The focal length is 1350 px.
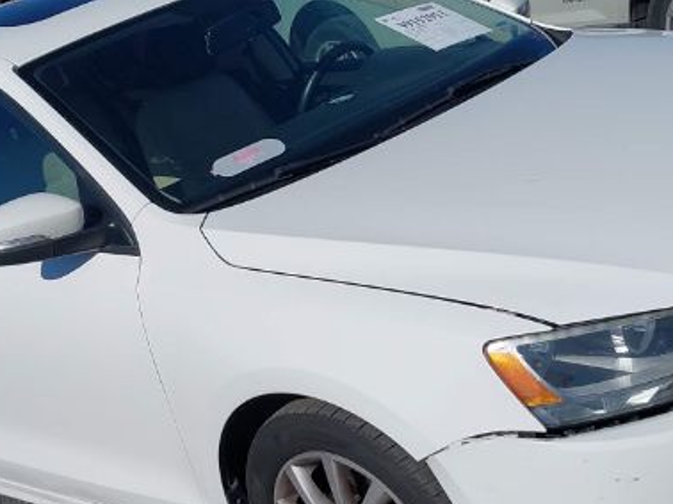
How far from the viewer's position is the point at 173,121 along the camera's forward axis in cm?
365

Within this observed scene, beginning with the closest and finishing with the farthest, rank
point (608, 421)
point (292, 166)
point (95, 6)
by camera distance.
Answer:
point (608, 421)
point (292, 166)
point (95, 6)

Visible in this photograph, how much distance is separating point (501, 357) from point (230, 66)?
1.60 metres

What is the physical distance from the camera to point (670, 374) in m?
2.56

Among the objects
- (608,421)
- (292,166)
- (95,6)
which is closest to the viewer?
(608,421)

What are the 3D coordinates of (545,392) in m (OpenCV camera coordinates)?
(0.40, 0.27, 2.58)

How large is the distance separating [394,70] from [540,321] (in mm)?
1510

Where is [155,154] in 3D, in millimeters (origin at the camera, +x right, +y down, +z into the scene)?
(-469, -254, 3541)

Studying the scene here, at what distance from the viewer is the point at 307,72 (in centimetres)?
394

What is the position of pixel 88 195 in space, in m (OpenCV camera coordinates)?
(-0.63, -0.14, 3.49)

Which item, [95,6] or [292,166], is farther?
[95,6]

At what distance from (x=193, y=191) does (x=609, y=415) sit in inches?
51.4

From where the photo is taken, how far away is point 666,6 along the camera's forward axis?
23.5 feet

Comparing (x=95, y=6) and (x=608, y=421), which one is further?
(x=95, y=6)

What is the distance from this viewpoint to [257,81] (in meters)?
3.86

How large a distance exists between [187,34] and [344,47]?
1.53 ft

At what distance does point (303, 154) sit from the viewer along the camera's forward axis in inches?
139

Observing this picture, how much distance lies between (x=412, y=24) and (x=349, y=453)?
1793 mm

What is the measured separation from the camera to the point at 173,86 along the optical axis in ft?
12.4

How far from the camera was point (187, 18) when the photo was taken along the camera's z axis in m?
4.06

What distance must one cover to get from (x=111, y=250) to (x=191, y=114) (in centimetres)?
50

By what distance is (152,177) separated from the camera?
136 inches
